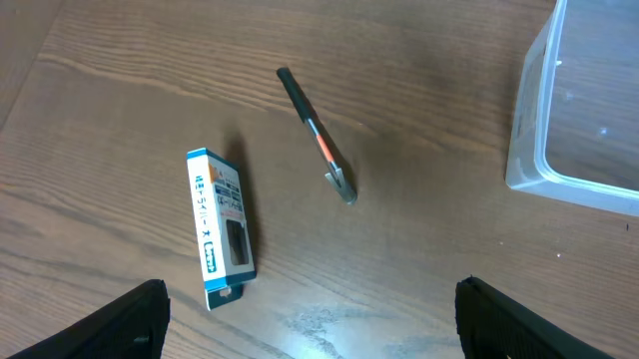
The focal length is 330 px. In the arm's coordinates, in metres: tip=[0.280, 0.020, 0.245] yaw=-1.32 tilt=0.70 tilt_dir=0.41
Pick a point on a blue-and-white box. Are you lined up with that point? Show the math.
Blue-and-white box: pixel (214, 178)
Where the gripper would land if lowered vertically: (353, 266)
Offset right in the picture ≈ -0.129 m
Offset up in the picture ≈ 0.084 m
Picture right, in the arm's axes = (cos(yaw), sin(yaw)) = (cos(-1.32), sin(-1.32)) = (0.248, -0.969)
Picture up, in the arm's axes = (-sin(yaw), cos(yaw)) = (0.969, 0.248)
Move = offset right × picture right + offset up × picture up = -0.129 × (0.248, -0.969) + 0.084 × (0.969, 0.248) = (0.049, 0.146) m
Target = tip + move = (0.280, 0.020) + (0.049, 0.146) = (0.329, 0.166) m
Length of the move = √(0.049² + 0.146²) = 0.154 m
Lined up (within 0.02 m)? 0.154 ≥ 0.02, so no
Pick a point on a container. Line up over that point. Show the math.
Container: pixel (573, 154)
Where the gripper would land if lowered vertically: (353, 266)
Offset right in the picture ≈ 0.231 m
Offset up in the picture ≈ 0.115 m
Picture right, in the arm's axes = (cos(yaw), sin(yaw)) = (cos(-1.32), sin(-1.32)) = (0.248, -0.969)
Picture up, in the arm's axes = (-sin(yaw), cos(yaw)) = (0.969, 0.248)
Move = offset right × picture right + offset up × picture up = 0.231 × (0.248, -0.969) + 0.115 × (0.969, 0.248) = (0.169, -0.195) m
Target = tip + move = (0.280, 0.020) + (0.169, -0.195) = (0.449, -0.175) m
Length of the move = √(0.169² + (-0.195)²) = 0.258 m
Already lined up (within 0.02 m)? 0.258 ≥ 0.02, so no
